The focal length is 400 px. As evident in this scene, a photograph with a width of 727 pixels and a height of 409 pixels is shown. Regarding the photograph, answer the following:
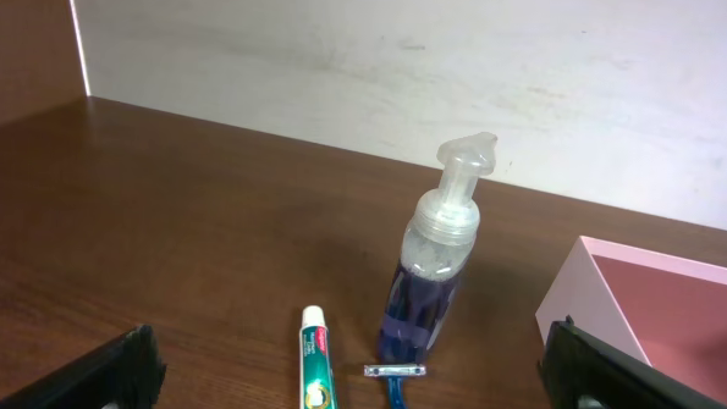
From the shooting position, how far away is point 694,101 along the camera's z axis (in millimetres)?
532

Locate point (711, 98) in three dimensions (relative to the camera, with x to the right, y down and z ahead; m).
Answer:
(0.458, -0.140, 0.527)

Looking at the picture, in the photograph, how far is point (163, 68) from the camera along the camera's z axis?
61.8 cm

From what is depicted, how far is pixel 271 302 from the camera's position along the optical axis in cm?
33.8

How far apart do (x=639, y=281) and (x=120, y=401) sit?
1.234ft

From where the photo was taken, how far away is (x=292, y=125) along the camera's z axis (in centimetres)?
63.3

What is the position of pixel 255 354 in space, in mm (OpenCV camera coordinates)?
(-79, 111, 290)

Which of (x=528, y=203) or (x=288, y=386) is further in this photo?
(x=528, y=203)

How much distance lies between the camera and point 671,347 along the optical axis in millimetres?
360

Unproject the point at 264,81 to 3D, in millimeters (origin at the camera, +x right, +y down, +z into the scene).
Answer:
(-152, -189, 605)

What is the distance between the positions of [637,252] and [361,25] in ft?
1.40

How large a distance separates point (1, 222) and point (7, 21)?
12.61 inches

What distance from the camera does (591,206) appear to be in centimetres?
60.5

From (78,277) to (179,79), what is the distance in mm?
401

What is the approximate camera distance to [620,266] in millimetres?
326

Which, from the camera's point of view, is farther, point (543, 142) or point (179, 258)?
point (543, 142)

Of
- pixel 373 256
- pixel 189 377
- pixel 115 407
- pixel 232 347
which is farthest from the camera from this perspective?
pixel 373 256

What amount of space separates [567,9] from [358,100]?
0.973ft

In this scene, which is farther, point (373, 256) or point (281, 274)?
point (373, 256)

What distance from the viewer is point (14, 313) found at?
0.28 metres

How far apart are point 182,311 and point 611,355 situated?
0.31m

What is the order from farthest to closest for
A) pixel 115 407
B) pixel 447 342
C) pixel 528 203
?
pixel 528 203
pixel 447 342
pixel 115 407

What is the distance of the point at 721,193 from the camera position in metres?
0.58
